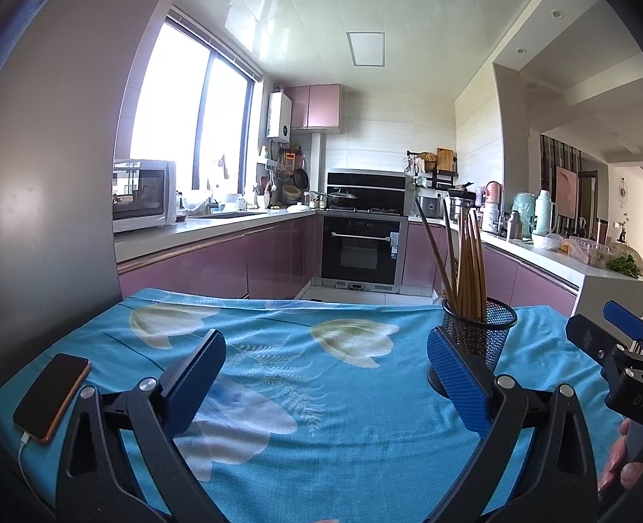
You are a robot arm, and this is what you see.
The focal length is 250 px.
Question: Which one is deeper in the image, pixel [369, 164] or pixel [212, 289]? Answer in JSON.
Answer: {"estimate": "pixel [369, 164]"}

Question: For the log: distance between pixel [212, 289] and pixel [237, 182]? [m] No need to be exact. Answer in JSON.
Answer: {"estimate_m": 1.7}

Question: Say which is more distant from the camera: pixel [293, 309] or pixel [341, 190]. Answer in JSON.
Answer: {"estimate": "pixel [341, 190]"}

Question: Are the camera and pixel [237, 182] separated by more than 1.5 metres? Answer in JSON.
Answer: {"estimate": true}

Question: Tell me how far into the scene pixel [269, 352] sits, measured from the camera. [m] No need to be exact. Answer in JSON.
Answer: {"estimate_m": 0.3}

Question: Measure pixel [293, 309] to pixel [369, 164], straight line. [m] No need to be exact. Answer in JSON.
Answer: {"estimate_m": 2.7}

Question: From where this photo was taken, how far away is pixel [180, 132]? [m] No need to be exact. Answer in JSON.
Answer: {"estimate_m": 1.4}

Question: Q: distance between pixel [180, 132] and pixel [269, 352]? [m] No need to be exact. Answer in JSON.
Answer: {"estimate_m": 1.7}

